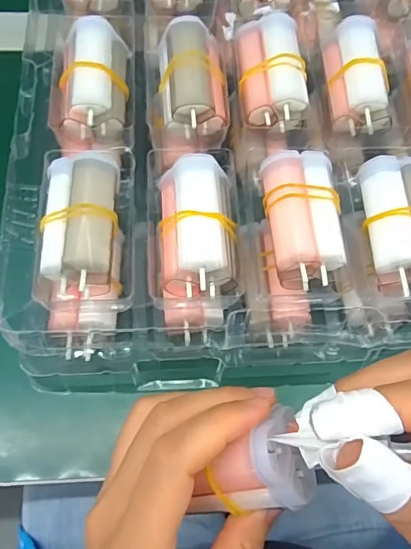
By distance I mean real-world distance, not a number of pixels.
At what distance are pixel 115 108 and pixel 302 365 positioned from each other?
177mm

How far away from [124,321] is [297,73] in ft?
0.55

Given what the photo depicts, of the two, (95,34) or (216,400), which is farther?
(95,34)

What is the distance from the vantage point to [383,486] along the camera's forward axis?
0.14 meters

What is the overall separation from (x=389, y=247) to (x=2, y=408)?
218 millimetres

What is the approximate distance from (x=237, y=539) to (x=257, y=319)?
105mm

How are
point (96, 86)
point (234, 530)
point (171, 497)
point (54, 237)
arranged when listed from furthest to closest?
point (96, 86) → point (54, 237) → point (234, 530) → point (171, 497)

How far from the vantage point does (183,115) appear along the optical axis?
0.841 ft

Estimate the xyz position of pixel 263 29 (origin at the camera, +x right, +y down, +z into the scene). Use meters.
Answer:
(0.034, -0.143, 0.271)

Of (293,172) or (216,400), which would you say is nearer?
(216,400)

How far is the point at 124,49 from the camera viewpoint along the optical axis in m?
0.28

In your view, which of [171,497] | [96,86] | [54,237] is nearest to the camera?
[171,497]

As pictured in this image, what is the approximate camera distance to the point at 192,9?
29.9cm

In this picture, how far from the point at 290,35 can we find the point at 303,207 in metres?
0.12

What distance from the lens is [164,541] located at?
0.499ft

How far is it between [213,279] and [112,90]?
0.12m

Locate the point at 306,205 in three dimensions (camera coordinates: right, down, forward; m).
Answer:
(0.049, -0.033, 0.225)

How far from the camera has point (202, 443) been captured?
160 mm

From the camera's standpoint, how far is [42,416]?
0.25 metres

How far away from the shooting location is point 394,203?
23.3 cm

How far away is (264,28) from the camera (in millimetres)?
271

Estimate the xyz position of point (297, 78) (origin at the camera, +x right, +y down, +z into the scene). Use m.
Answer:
(0.051, -0.109, 0.258)
